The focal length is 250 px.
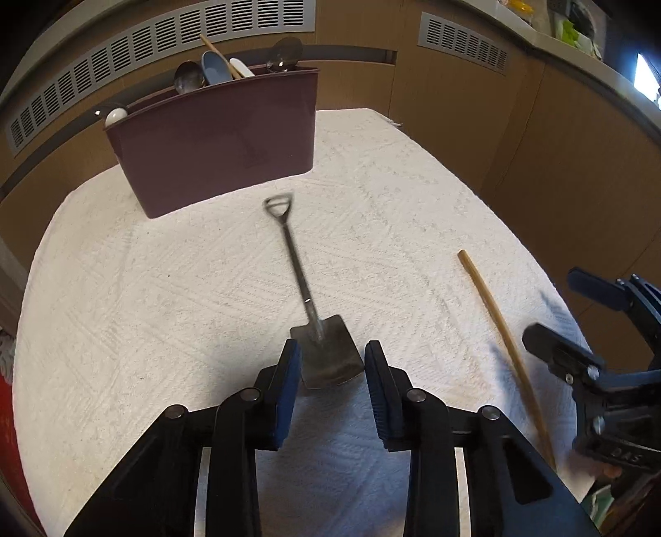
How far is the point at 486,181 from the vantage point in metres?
0.669

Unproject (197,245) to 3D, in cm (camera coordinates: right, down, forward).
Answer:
(-10.3, -2.6, 17.6)

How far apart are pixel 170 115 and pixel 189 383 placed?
18.7 centimetres

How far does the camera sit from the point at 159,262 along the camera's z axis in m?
0.165

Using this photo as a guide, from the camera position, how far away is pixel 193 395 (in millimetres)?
114

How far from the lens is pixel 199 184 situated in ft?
0.636

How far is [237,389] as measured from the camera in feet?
0.392

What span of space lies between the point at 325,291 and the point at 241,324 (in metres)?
0.055

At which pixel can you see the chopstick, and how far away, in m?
(507, 338), 0.139 m

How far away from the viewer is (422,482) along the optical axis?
0.139ft

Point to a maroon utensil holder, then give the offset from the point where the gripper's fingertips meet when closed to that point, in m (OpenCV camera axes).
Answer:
(215,140), offset (-0.095, -0.148, 0.039)

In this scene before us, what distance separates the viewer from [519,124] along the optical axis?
458 millimetres

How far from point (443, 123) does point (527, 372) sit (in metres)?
0.547

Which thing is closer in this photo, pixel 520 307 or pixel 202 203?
pixel 520 307

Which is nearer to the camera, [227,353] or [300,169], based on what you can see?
[227,353]

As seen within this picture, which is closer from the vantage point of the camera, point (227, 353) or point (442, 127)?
point (227, 353)

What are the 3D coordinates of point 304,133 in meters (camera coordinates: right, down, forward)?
(-0.025, -0.132, 0.202)

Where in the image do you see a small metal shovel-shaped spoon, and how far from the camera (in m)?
[313, 313], 0.149 m

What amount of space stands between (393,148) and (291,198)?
0.528ft

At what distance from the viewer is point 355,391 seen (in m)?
0.123
